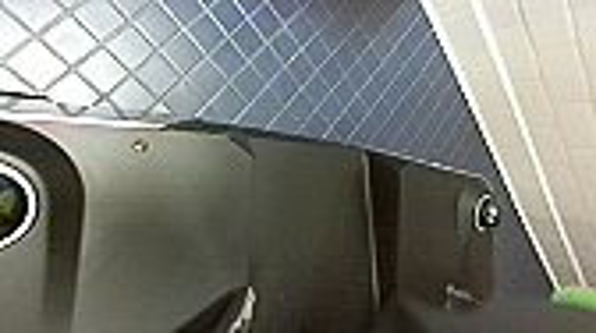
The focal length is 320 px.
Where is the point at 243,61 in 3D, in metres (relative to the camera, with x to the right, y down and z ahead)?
(-0.087, -0.196, 0.549)

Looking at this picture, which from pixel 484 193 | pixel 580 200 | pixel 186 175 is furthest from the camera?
pixel 580 200

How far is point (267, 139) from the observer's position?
1.126 feet

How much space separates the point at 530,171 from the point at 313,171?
96.4 centimetres

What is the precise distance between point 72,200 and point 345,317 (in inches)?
11.54

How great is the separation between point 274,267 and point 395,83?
59.4 cm

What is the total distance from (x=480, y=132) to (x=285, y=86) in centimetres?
70.5

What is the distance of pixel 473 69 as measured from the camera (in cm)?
84.9

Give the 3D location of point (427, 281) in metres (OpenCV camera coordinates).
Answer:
(0.168, 0.134, 0.395)

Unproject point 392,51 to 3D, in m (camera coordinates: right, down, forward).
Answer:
(0.230, -0.289, 0.738)

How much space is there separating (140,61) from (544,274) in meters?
1.66

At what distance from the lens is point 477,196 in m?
0.45

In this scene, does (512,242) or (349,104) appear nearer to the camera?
(349,104)

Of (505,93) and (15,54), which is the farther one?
(505,93)

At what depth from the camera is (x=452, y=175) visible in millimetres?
439

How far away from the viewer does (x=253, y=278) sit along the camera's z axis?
0.30m

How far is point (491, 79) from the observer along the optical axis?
0.84 m

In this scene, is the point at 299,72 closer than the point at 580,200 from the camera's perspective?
Yes

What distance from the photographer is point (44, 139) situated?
0.20 metres

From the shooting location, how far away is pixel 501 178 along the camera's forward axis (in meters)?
1.07

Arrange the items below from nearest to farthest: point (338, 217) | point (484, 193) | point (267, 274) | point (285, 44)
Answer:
point (267, 274) < point (338, 217) < point (484, 193) < point (285, 44)

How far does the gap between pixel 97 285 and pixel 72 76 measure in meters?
0.34

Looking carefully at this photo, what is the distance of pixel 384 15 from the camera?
0.72 meters
